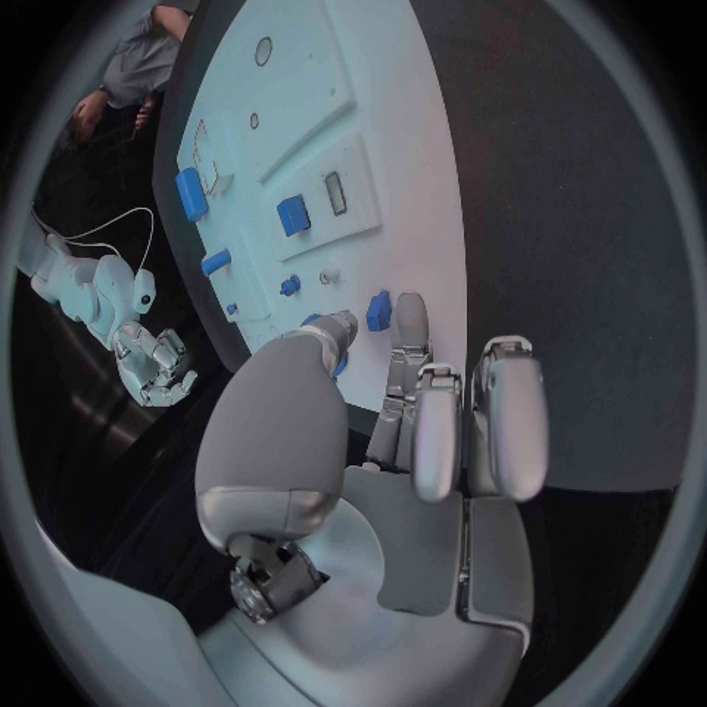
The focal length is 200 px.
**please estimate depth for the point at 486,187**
Maybe 8.3 centimeters.

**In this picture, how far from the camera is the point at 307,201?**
Maybe 13.3 centimeters.

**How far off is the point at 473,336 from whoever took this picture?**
13.4 centimeters or so.

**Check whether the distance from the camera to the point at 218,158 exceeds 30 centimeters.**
No.

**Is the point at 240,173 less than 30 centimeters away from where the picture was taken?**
Yes.

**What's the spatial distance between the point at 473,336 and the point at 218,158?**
Roughly 28.1 centimeters in a straight line.

